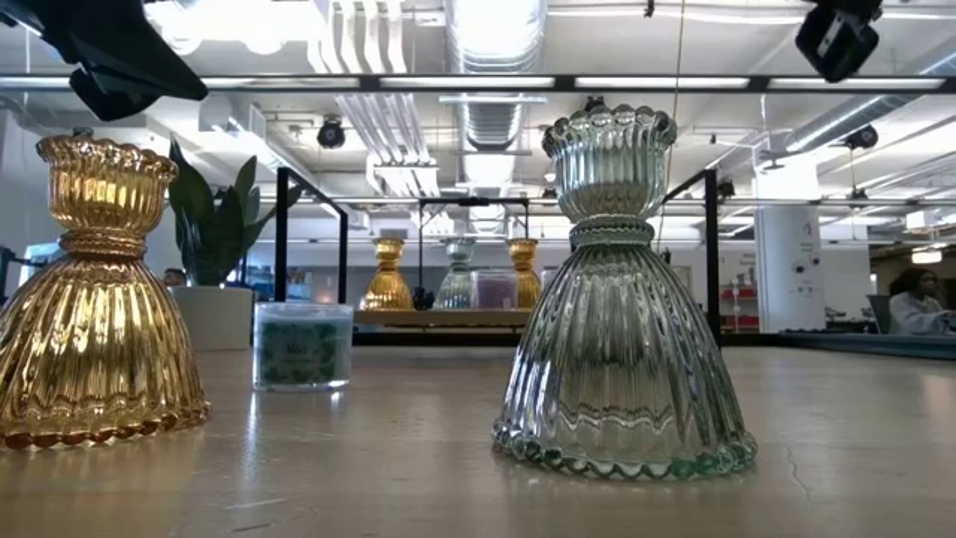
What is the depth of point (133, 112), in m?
0.433
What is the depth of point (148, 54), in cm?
34.7
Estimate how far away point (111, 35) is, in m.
0.339
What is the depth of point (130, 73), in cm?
35.9
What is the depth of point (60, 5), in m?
0.325
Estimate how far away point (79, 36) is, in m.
0.325
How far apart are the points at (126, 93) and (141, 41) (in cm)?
9.8
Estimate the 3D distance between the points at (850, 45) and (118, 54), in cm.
56.9
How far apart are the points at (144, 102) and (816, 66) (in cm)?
59.9
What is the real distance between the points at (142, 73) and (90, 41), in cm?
3.3
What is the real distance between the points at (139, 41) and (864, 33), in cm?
55.8
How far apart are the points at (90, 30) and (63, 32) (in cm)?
4.8
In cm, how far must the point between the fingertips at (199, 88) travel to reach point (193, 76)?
0.9
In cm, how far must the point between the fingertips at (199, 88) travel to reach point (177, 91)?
1.6
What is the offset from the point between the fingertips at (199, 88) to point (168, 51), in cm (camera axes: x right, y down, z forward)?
-1.5, -2.2, -1.3
